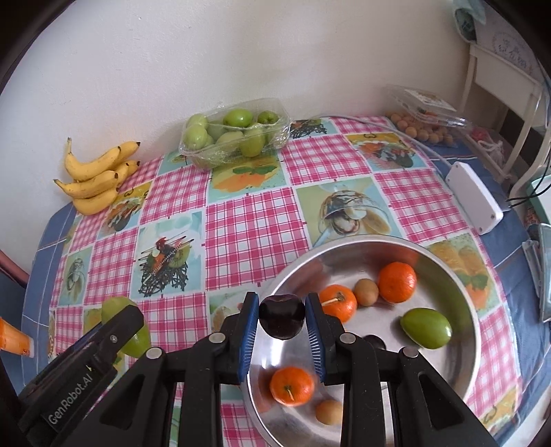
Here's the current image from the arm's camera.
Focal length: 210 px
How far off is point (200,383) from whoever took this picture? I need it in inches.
Around 2.1 inches.

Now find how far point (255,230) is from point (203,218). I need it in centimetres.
Around 7.9 centimetres.

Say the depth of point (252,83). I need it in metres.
Around 0.317 metres.

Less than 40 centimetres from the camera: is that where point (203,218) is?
Yes.

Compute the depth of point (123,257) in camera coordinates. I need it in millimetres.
Around 261 millimetres.

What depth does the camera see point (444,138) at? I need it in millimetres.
Around 310 millimetres.

